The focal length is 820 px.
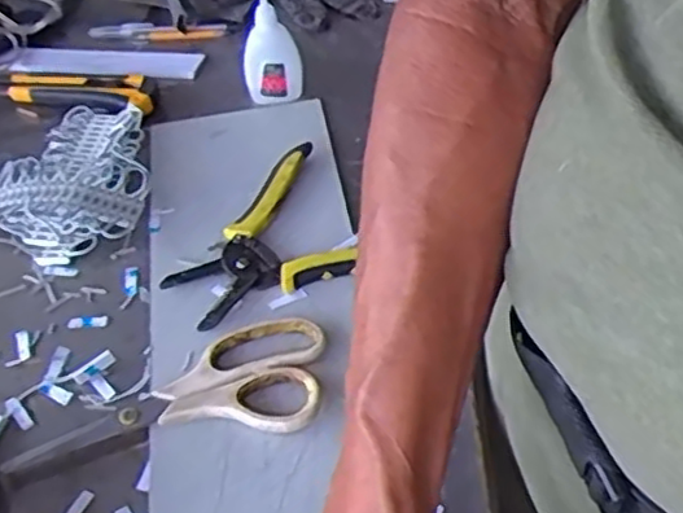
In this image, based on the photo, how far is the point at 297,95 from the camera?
677 millimetres

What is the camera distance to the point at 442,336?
12.39 inches

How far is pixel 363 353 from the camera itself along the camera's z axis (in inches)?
12.43

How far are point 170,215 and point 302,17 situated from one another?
0.908 feet

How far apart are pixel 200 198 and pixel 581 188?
37.0 centimetres

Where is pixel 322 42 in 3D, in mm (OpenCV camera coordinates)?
(-17, -192, 740)

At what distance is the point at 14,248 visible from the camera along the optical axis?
1.857 ft

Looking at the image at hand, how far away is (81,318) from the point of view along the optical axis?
0.528m

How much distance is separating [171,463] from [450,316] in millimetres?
209

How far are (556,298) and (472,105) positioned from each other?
0.276ft

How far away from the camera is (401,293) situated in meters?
0.316

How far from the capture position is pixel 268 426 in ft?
1.473

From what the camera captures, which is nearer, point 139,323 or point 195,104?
point 139,323

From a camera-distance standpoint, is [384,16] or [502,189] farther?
[384,16]

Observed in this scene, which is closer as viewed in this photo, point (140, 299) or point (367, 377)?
point (367, 377)

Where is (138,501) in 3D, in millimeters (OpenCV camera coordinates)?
(-108, 131, 434)

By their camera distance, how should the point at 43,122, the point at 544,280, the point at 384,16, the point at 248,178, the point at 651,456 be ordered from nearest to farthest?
the point at 651,456
the point at 544,280
the point at 248,178
the point at 43,122
the point at 384,16

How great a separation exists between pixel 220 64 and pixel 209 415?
14.44 inches

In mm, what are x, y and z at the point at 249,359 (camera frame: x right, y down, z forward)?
(-55, 62, 491)

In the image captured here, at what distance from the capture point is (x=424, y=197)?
320 mm

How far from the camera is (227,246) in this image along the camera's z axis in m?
0.555

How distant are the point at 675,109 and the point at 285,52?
442 mm

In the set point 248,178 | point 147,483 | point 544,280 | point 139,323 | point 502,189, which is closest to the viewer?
point 544,280
